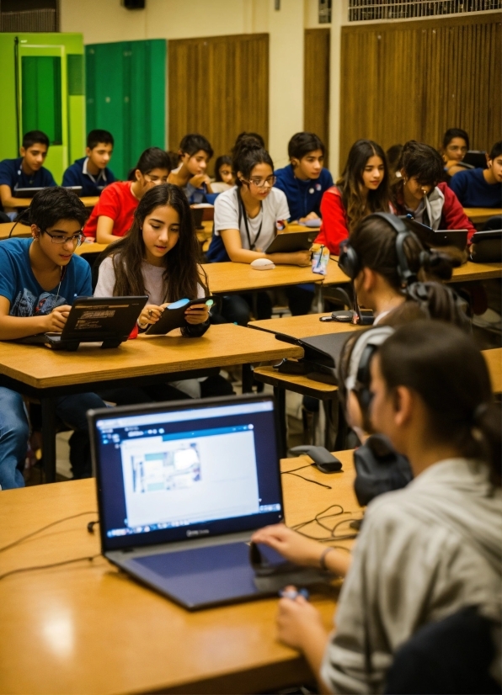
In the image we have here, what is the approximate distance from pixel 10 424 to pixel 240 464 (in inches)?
55.6

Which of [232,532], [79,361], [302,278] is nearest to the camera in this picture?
[232,532]

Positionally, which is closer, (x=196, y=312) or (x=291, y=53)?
(x=196, y=312)

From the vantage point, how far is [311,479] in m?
2.21

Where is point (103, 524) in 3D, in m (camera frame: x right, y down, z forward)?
(-0.27, 0.32, 1.75)

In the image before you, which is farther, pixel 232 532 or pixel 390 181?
pixel 390 181

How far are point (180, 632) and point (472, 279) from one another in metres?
3.76

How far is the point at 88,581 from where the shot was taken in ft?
5.61

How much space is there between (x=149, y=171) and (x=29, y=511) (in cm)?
383

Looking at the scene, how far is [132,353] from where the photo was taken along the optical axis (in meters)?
3.33

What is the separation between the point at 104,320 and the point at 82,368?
22 centimetres

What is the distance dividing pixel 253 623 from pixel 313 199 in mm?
5427

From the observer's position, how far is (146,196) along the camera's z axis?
365 cm

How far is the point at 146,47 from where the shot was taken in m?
10.1

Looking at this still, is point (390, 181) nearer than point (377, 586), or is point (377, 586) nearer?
point (377, 586)

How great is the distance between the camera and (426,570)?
4.03ft

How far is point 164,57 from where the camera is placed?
1012 cm

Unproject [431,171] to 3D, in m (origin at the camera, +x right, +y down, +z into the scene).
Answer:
(0.94, -0.92, 5.00)

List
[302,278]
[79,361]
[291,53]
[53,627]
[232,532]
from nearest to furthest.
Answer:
1. [53,627]
2. [232,532]
3. [79,361]
4. [302,278]
5. [291,53]

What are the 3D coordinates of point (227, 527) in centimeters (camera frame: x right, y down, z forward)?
(-4, 34, 182)

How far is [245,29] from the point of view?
9617mm

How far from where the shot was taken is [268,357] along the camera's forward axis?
3.41m

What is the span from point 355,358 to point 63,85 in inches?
344
